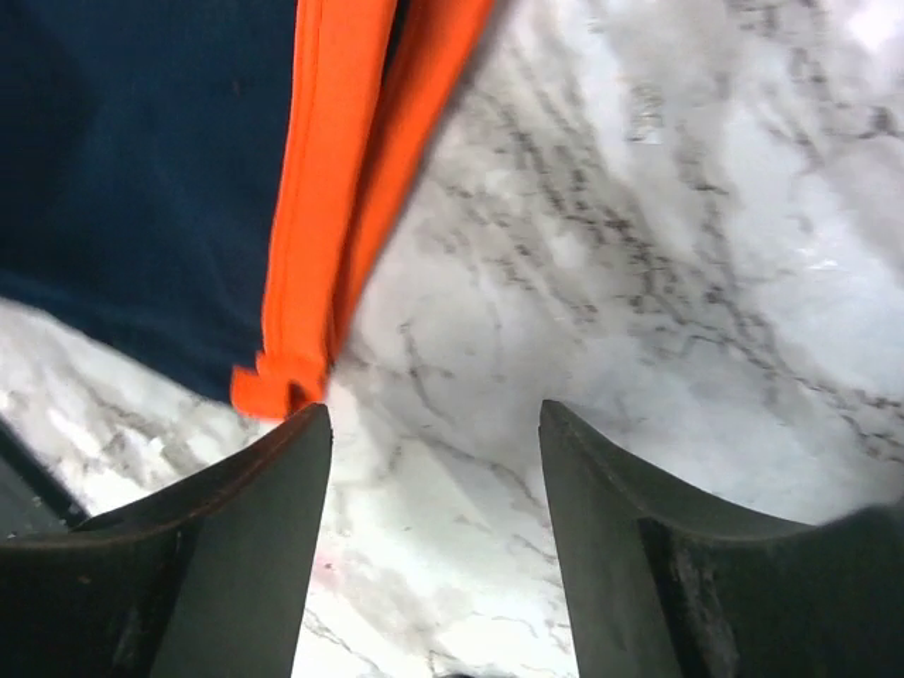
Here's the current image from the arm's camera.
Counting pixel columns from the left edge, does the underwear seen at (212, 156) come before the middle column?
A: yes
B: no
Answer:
A
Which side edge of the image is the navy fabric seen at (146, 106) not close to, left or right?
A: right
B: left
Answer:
A
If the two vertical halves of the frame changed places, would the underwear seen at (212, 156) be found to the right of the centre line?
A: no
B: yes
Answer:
B
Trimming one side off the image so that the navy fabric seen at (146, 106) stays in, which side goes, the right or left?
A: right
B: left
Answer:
A
